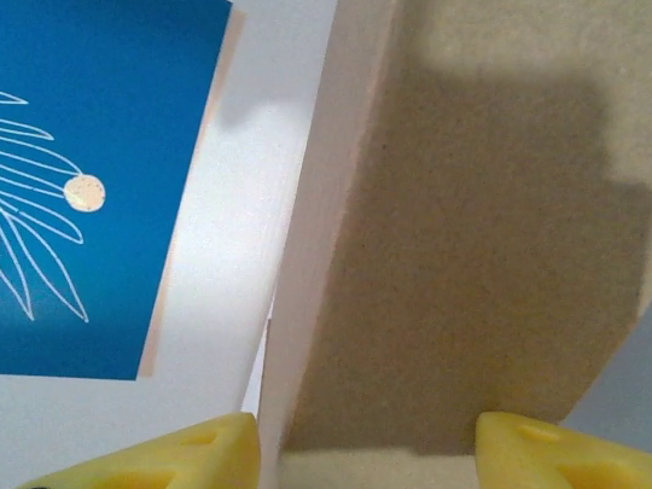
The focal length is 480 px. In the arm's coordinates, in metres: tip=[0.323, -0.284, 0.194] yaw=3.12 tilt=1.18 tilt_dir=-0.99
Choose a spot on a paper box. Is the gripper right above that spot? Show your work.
Paper box: pixel (493, 248)
Going straight down, the gripper lands at: (368, 435)
Offset right in the image ≈ 0.039 m
Offset up in the image ≈ 0.025 m
Image right, in the arm's axes = (cos(yaw), sin(yaw)) = (cos(3.12), sin(3.12)) = (-1.000, 0.022)
Image up, in the arm's axes = (-sin(yaw), cos(yaw)) = (-0.022, -1.000)
Move = offset right × image right + offset up × image up = 0.039 × (-1.000, 0.022) + 0.025 × (-0.022, -1.000) = (-0.040, -0.024) m
New position = tip + move = (0.323, -0.284) + (-0.040, -0.024) = (0.283, -0.308) m
Distance to move = √((-0.040)² + (-0.024)²) = 0.047 m
Lined up (within 0.02 m)? 0.047 ≥ 0.02, so no
